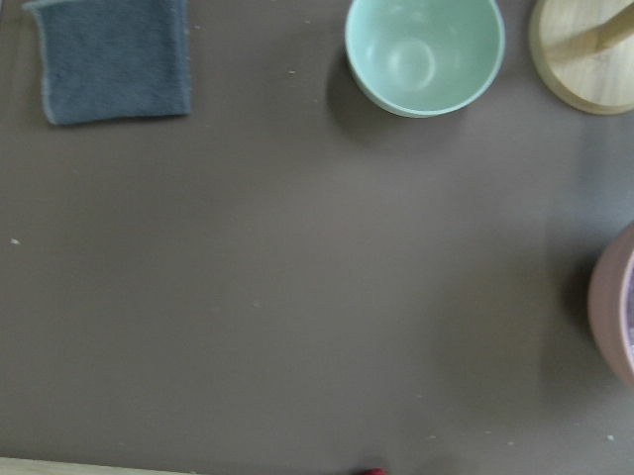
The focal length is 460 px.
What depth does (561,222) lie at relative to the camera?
0.437 meters

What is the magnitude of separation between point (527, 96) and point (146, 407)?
1.494ft

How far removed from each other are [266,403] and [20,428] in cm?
21.1

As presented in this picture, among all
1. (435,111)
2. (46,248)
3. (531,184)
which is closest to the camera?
(435,111)

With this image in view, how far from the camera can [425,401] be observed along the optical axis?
0.418 meters

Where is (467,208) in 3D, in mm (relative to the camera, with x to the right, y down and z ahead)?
(140, -26, 432)

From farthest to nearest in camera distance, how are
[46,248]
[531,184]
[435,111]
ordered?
1. [531,184]
2. [46,248]
3. [435,111]

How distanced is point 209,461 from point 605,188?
448 millimetres

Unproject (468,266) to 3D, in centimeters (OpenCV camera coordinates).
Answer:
(14.0, 2.9, 42.8)

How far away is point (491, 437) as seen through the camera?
421 mm

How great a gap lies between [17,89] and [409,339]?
42.2 cm

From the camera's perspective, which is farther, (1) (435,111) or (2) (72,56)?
(2) (72,56)

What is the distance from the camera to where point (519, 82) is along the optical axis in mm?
443

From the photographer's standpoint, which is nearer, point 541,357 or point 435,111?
point 435,111

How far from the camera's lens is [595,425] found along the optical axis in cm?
42.7

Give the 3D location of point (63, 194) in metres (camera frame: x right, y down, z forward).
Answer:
(-0.227, -0.037, 0.408)

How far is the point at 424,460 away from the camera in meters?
0.415

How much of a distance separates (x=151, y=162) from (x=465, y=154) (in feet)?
0.956

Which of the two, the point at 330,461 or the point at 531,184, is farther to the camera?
the point at 531,184

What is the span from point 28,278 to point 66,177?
3.73 inches

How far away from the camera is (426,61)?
424 millimetres

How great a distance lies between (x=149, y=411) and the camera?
40.0 centimetres

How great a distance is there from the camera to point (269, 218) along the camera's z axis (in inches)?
16.48
